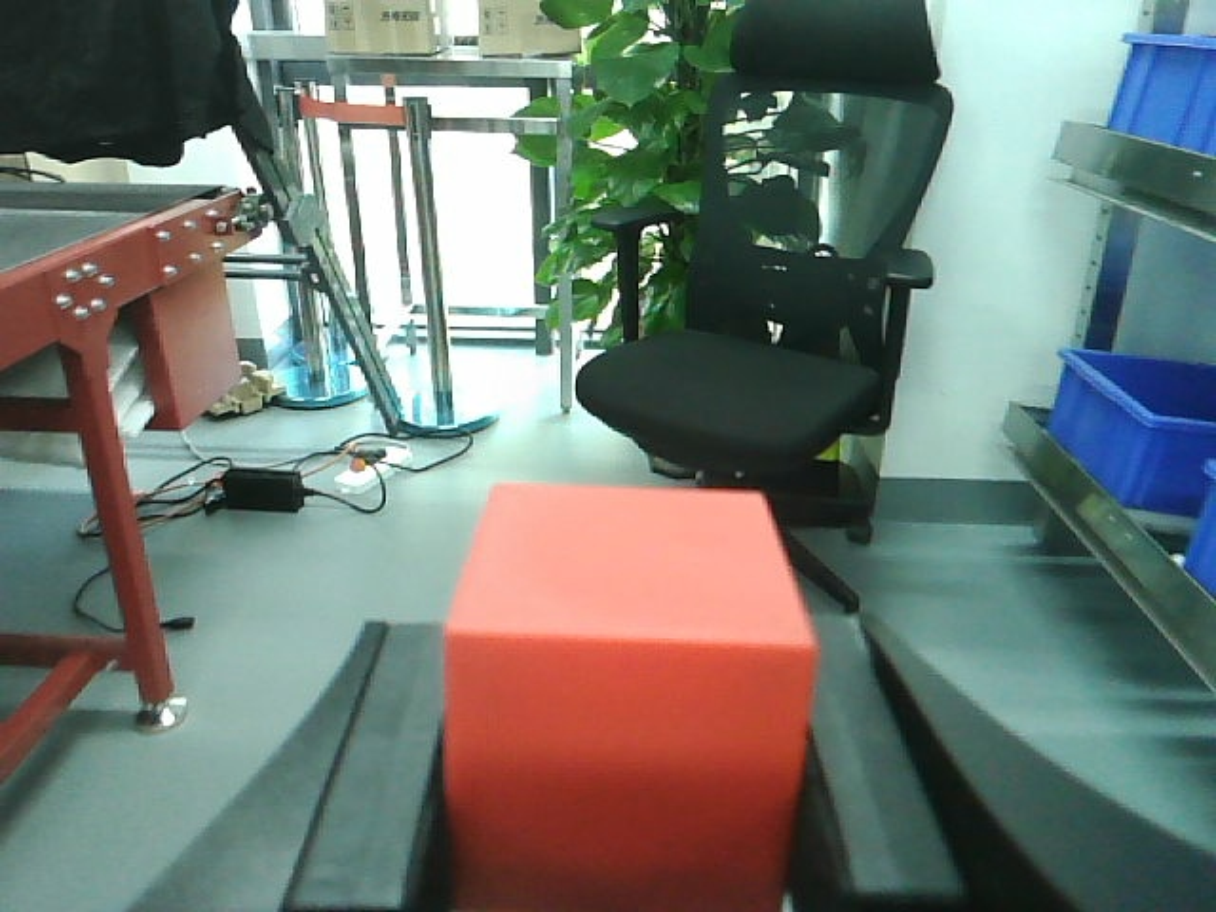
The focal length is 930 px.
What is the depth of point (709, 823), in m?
0.083
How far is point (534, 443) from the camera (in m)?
2.490
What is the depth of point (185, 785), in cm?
139.2
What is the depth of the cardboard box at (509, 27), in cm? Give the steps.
Real size ≈ 20.0 cm
Opposite edges: (479, 27), (561, 27)
Size in pixels = 561 - 479 = 82 px
Depth = focal length × real size / size in pixels = 930 × 20.0 / 82 = 226.8 cm
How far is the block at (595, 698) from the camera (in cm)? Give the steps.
Real size ≈ 3.0 cm
Opposite edges: (447, 698), (810, 698)
Size in pixels = 810 - 447 = 363 px
Depth = focal length × real size / size in pixels = 930 × 3.0 / 363 = 7.7 cm
